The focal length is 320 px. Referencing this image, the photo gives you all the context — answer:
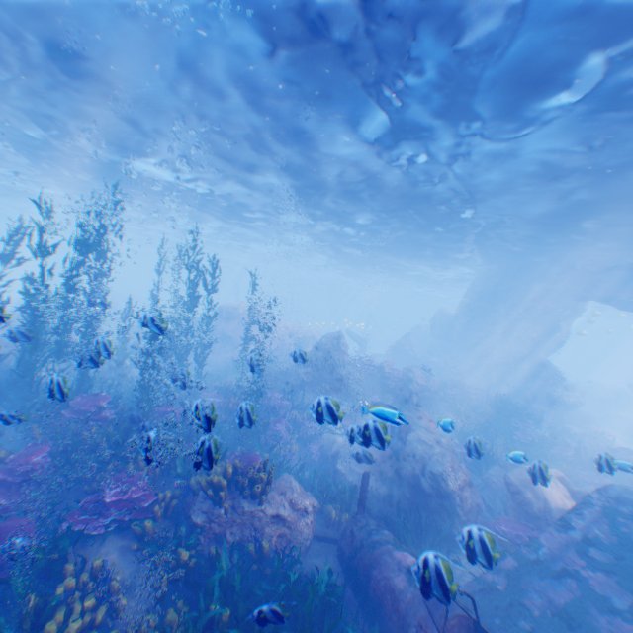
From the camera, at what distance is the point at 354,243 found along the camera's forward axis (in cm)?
2992

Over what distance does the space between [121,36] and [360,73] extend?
7.03m

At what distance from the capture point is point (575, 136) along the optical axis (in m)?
10.3

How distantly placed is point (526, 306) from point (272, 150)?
22.8 meters

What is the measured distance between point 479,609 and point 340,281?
58700 millimetres

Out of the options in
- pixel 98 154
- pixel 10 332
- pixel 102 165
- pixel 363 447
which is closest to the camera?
pixel 10 332

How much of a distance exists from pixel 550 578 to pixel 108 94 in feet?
64.8

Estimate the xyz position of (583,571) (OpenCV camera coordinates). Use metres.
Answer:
(5.42, 5.18, 6.43)

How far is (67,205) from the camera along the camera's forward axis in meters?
33.4

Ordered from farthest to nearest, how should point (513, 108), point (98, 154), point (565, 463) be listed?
point (98, 154) → point (565, 463) → point (513, 108)

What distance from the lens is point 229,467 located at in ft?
24.5

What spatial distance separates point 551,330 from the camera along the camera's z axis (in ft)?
87.0

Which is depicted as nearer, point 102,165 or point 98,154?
point 98,154

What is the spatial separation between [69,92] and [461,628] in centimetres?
1958

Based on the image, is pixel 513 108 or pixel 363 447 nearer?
pixel 513 108

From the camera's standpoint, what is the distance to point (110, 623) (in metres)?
5.29

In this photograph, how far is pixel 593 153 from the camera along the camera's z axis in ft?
36.2

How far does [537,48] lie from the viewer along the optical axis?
7.52 meters

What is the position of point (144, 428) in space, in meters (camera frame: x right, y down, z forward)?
(-4.38, 2.87, 8.09)

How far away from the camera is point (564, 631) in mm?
5543

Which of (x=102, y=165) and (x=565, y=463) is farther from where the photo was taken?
(x=102, y=165)

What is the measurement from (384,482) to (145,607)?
7.56m

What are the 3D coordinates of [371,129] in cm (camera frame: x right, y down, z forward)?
(203, -692, 1169)
